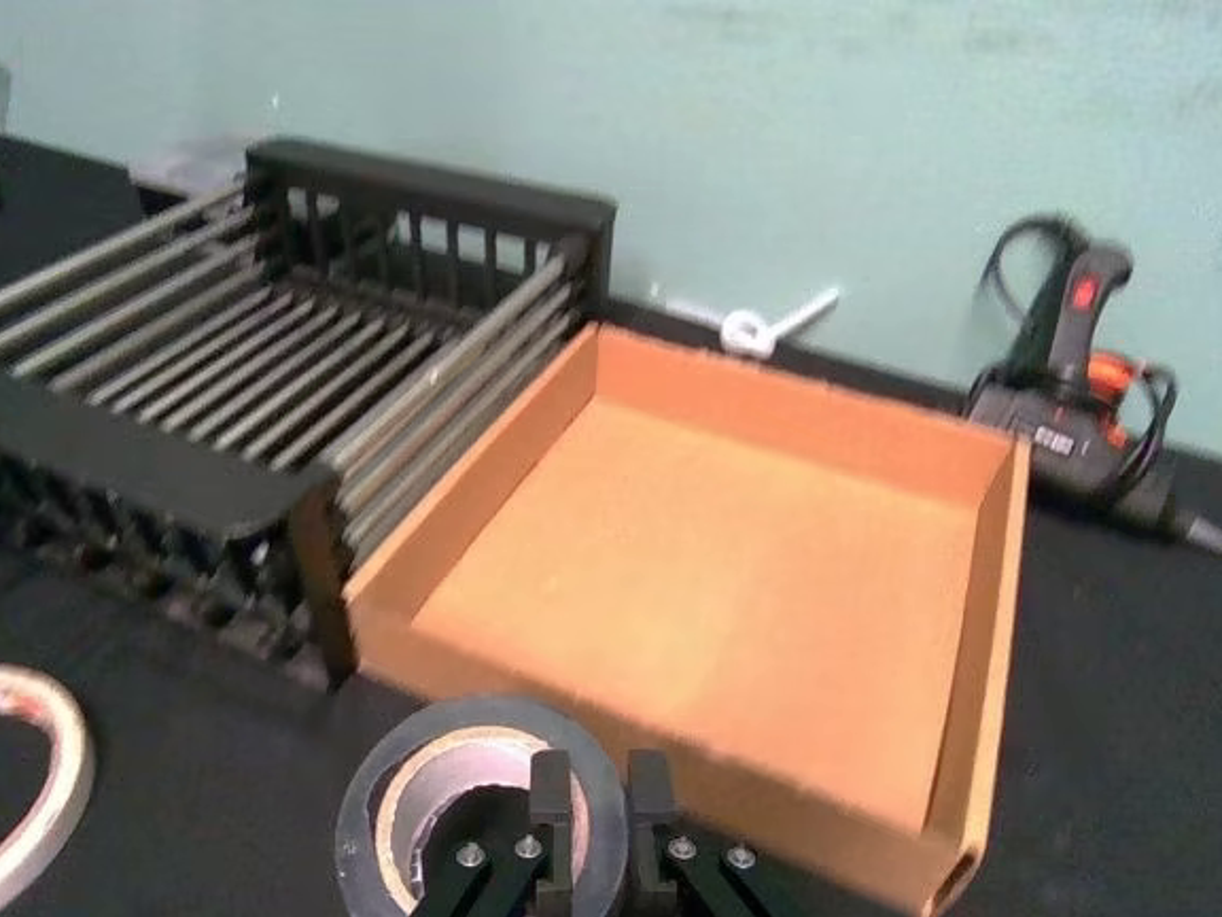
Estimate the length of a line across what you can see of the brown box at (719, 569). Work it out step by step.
True size ≈ 20.4 cm
Edge pixels: (464, 456), (1003, 695)
Size in the image = sqrt((1003 - 464)^2 + (695 - 456)^2) = 590 px
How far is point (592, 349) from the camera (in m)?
0.409
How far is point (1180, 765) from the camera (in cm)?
27.5
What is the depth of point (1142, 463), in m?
0.332
